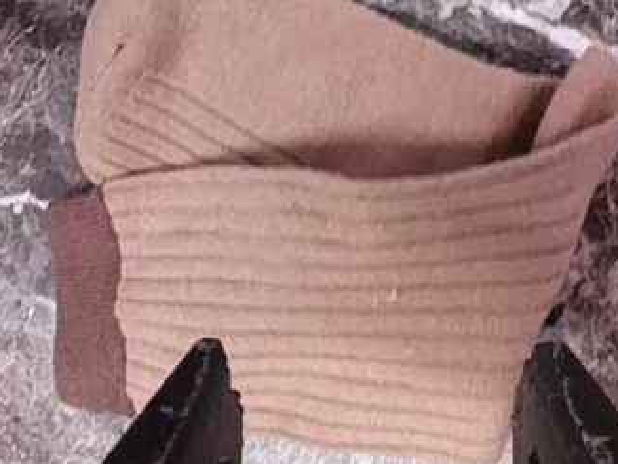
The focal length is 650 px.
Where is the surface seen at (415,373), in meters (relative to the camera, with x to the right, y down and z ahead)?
(0.025, 0.034, 0.150)

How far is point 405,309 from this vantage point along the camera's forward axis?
0.480 feet

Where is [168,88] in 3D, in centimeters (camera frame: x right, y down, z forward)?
(-3.9, -3.9, 17.5)

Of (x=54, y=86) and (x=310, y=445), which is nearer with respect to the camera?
(x=310, y=445)

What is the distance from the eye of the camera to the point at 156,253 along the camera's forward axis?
7.14 inches

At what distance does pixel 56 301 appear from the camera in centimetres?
20.1

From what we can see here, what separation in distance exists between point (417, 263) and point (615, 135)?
0.050 meters

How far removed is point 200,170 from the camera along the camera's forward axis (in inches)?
6.70

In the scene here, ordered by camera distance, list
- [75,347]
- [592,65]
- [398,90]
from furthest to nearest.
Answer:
[75,347], [398,90], [592,65]

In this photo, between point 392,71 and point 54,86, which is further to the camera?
point 54,86

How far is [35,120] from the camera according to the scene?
206 mm

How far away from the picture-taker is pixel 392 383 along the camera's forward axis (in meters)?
0.153

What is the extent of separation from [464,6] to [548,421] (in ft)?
0.375

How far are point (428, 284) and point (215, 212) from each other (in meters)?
0.059

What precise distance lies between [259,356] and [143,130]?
0.229 feet

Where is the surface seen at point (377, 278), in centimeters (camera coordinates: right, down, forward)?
(1.5, 1.1, 14.7)

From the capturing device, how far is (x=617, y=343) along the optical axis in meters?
0.146

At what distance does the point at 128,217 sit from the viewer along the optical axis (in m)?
0.184

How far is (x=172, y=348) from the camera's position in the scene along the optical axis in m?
0.183

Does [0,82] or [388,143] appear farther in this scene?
[0,82]

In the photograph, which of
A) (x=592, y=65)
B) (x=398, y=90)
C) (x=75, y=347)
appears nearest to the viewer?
(x=592, y=65)

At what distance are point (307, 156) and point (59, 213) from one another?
0.280 ft

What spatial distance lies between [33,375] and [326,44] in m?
0.151
